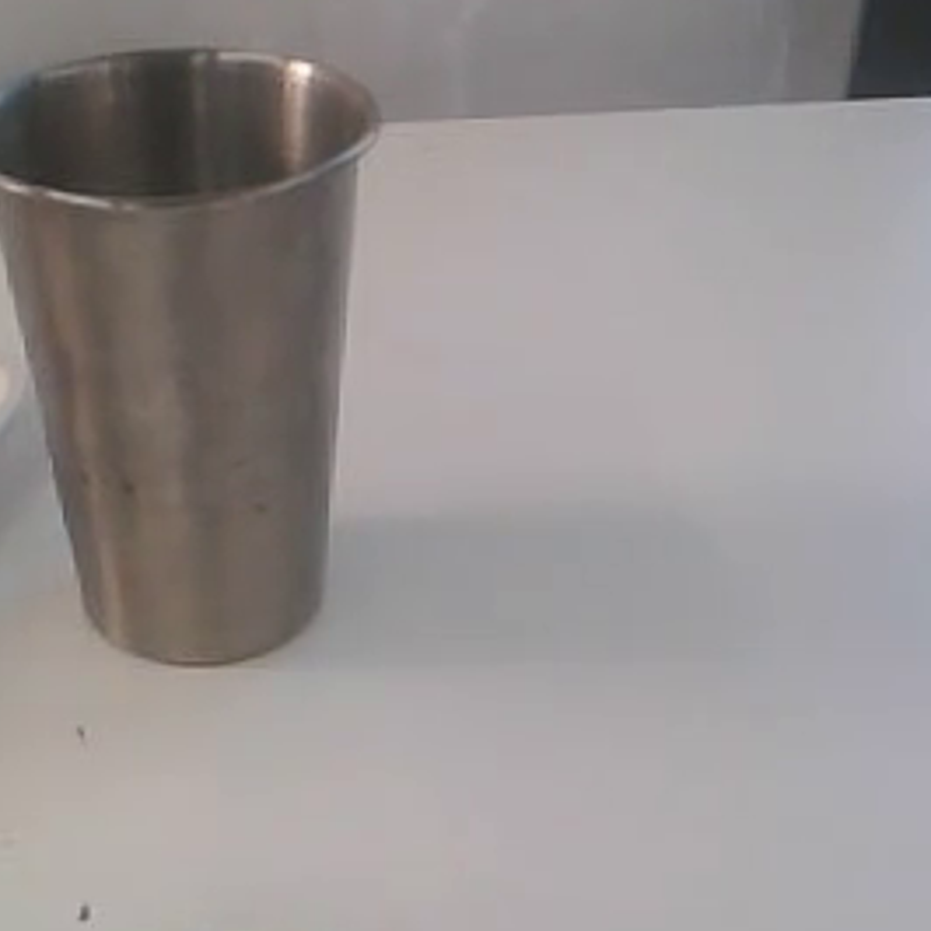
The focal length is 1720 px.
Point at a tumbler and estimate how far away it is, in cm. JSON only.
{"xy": [176, 351], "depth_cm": 34.9}
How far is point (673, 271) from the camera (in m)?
0.594
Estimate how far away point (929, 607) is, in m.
0.427
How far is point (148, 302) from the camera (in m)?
0.341
